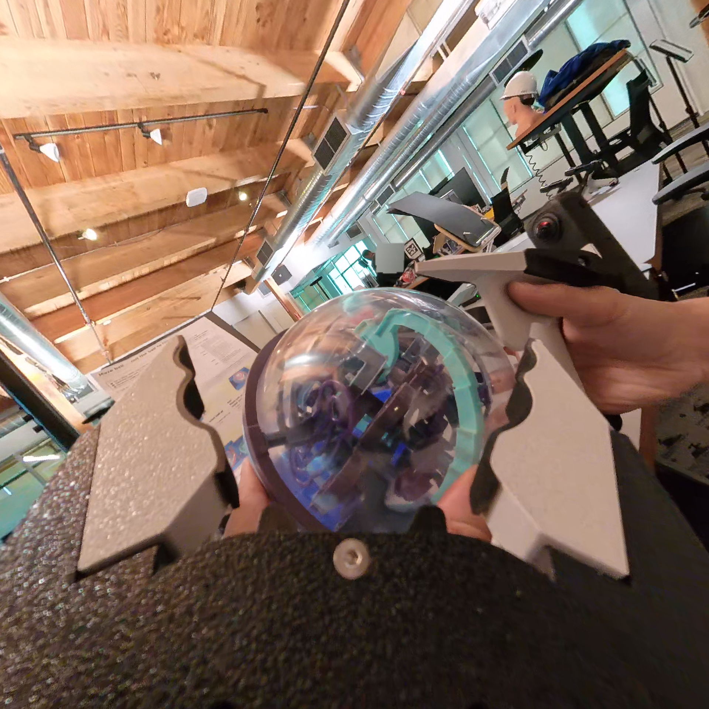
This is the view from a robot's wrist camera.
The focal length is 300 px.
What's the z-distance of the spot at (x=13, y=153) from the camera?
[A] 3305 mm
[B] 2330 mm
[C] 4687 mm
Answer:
B
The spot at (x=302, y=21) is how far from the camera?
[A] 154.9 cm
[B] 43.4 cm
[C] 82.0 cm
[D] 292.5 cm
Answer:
D
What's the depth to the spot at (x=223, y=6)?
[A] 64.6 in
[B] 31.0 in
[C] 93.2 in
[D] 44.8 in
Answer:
C
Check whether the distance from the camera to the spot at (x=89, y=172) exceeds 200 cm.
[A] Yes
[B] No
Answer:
A
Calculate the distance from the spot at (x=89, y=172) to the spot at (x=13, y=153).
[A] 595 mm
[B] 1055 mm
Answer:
A
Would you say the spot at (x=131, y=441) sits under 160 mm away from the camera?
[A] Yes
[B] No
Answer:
A
